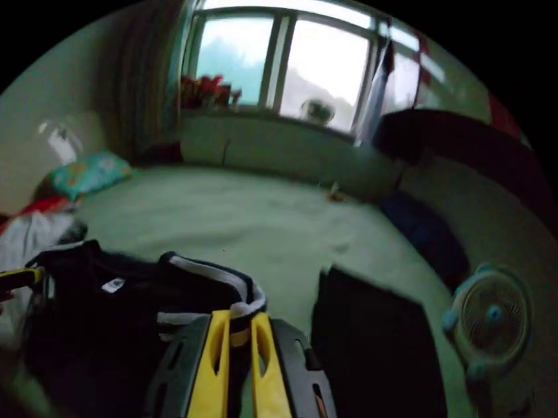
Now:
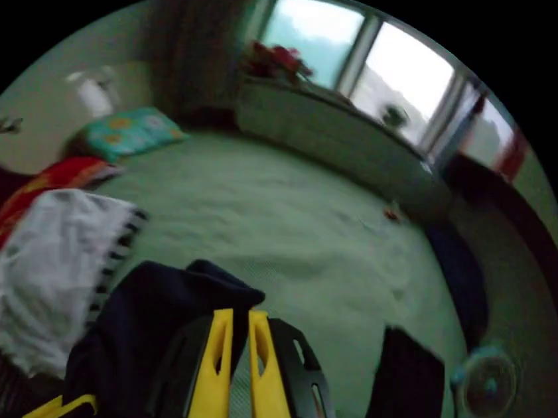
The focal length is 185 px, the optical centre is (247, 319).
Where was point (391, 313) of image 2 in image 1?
[332, 263]
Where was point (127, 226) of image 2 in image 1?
[67, 232]
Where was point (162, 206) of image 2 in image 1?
[106, 223]
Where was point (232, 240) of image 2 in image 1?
[154, 232]
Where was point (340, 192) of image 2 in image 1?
[278, 189]
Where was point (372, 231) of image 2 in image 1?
[310, 210]
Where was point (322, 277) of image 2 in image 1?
[238, 243]
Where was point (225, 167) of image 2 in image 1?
[166, 189]
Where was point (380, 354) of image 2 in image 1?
[317, 298]
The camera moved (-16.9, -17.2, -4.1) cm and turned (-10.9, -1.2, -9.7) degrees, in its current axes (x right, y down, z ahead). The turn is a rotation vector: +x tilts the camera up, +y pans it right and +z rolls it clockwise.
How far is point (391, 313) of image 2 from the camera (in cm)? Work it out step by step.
Same point in image 1: (332, 263)
Lens distortion: too large to triangulate
Depth by eye ~ 45.6 cm
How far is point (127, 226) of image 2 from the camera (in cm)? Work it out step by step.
Same point in image 1: (67, 232)
Lens distortion: too large to triangulate
Depth by eye ~ 32.1 cm
